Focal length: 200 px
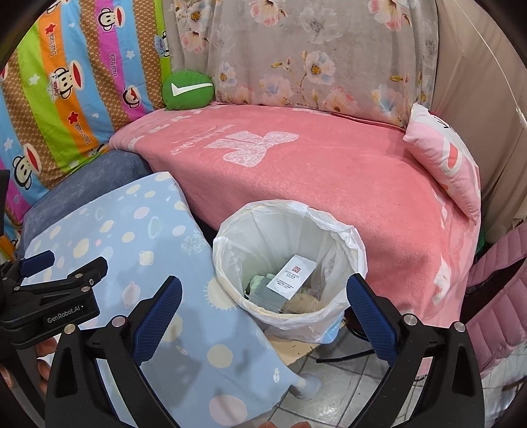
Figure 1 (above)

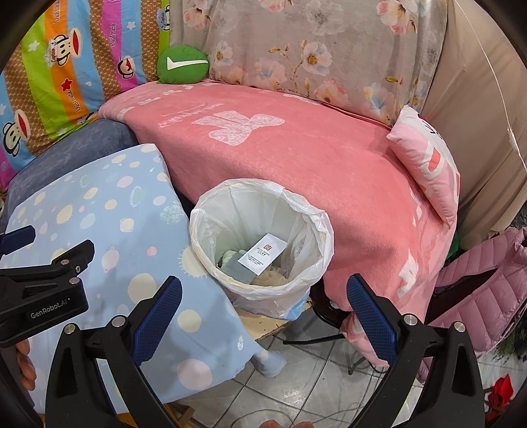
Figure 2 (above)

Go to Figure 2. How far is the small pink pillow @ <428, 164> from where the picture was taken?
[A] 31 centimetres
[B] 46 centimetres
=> B
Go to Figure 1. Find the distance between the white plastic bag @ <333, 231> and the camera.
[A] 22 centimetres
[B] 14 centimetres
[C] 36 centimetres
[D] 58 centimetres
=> C
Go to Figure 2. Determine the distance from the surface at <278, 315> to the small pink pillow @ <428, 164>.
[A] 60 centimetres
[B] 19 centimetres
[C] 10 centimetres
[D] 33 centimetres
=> A
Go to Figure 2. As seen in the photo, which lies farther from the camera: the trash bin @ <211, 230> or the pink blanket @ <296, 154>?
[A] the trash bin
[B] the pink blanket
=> B
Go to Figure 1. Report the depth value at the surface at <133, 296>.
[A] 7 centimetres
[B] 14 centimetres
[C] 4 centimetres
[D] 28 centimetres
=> D
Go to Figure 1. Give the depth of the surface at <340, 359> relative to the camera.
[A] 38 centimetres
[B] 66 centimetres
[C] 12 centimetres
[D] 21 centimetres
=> B
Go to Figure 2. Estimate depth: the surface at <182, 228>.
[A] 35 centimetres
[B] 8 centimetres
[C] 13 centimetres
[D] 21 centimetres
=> A
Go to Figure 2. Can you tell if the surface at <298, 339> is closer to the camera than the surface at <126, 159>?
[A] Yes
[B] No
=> B
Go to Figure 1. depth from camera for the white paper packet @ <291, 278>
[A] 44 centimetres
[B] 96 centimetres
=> A
